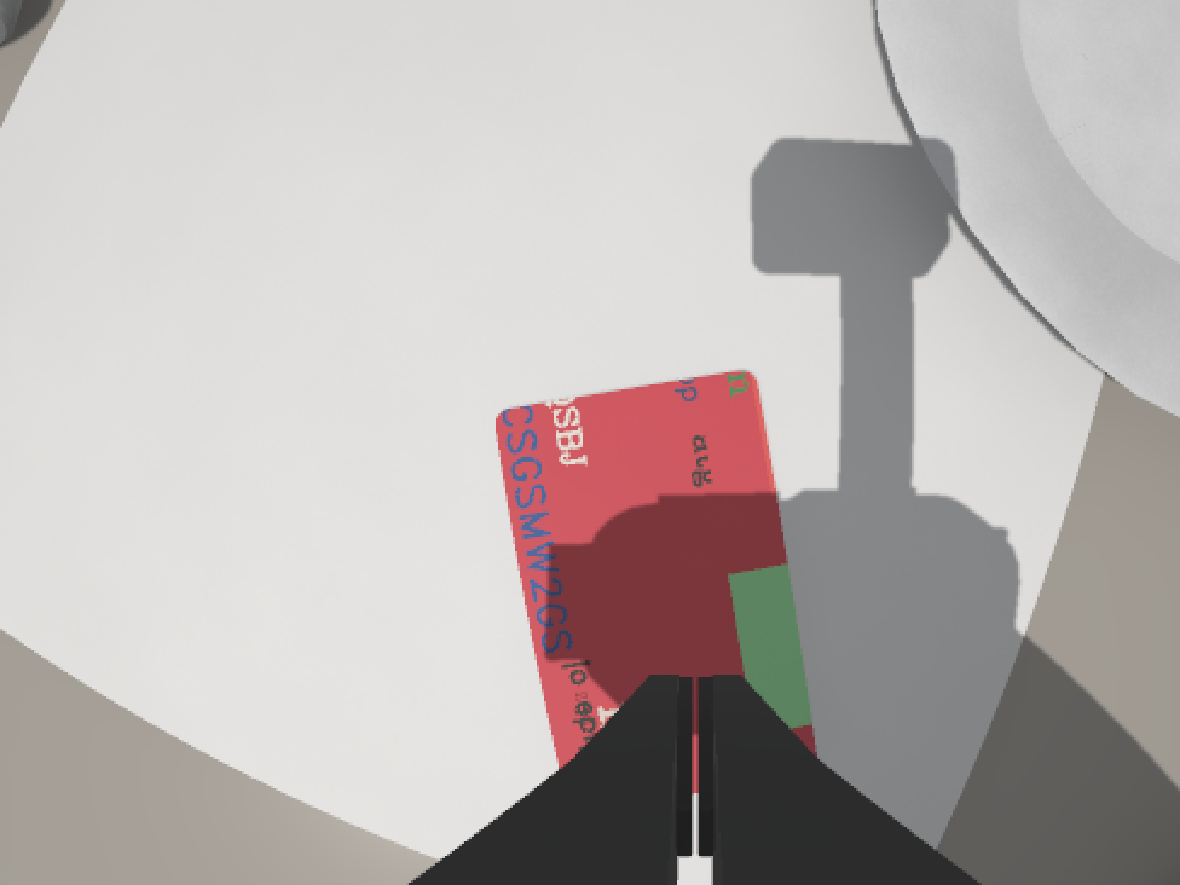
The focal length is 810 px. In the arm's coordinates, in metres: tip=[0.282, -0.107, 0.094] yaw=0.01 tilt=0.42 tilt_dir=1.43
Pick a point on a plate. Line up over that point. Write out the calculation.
Plate: at (1137, 139)
Where the gripper would land: (677, 630)
Offset right in the image ≈ 0.113 m
Offset up in the image ≈ 0.114 m
Image right, in the arm's axes = (cos(yaw), sin(yaw)) = (cos(0.01), sin(0.01)) = (1.000, 0.010)
Image up, in the arm's axes = (-sin(yaw), cos(yaw)) = (-0.010, 1.000)
Move = offset right × image right + offset up × image up = 0.113 × (1.000, 0.010) + 0.114 × (-0.010, 1.000) = (0.112, 0.115) m
New position = tip + move = (0.282, -0.107) + (0.112, 0.115) = (0.394, 0.008) m
Distance to move = √(0.112² + 0.115²) = 0.161 m
Lined up before the move (within 0.02 m)? 0.161 ≥ 0.02, so no
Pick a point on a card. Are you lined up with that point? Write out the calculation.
Card: at (651, 550)
Where the gripper would land: (677, 630)
Offset right in the image ≈ -0.005 m
Offset up in the image ≈ 0.016 m
Image right, in the arm's axes = (cos(yaw), sin(yaw)) = (cos(0.01), sin(0.01)) = (1.000, 0.010)
Image up, in the arm's axes = (-sin(yaw), cos(yaw)) = (-0.010, 1.000)
Move = offset right × image right + offset up × image up = -0.005 × (1.000, 0.010) + 0.016 × (-0.010, 1.000) = (-0.005, 0.016) m
New position = tip + move = (0.282, -0.107) + (-0.005, 0.016) = (0.277, -0.091) m
Distance to move = √((-0.005)² + 0.016²) = 0.017 m
Lined up (within 0.02 m)? 0.017 < 0.02, so yes
